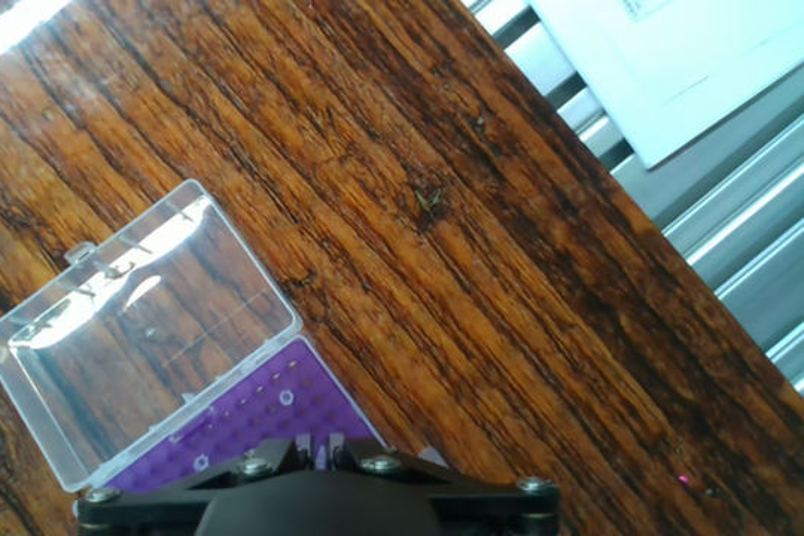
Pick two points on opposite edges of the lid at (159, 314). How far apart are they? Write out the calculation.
Actual size: about 12.8 cm
Edge pixels: (22, 414), (247, 251)
Apparent size = sqrt((247 - 22)^2 + (414 - 251)^2) = 278 px
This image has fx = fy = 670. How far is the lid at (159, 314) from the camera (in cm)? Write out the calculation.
Depth = focal length * actual size / apparent size = 670 * 12.8 / 278 = 30.8 cm
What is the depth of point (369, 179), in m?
0.332
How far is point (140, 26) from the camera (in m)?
0.336
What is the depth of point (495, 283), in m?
0.329
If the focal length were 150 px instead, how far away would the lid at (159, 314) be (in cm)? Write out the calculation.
Depth = focal length * actual size / apparent size = 150 * 12.8 / 278 = 6.9 cm
